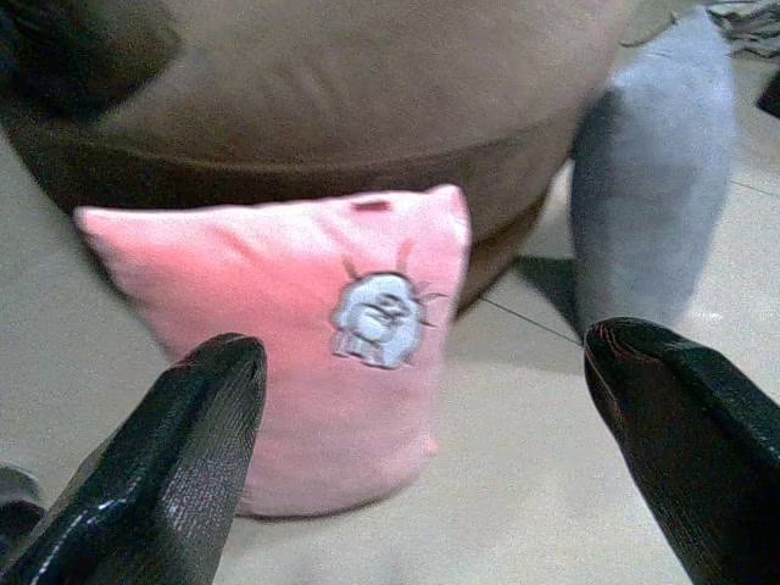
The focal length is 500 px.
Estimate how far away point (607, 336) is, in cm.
9.5
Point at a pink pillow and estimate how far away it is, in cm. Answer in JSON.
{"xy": [345, 283], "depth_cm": 34.8}
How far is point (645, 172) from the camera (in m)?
0.51
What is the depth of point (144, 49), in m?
0.40
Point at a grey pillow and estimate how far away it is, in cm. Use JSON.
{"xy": [656, 137], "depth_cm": 48.7}
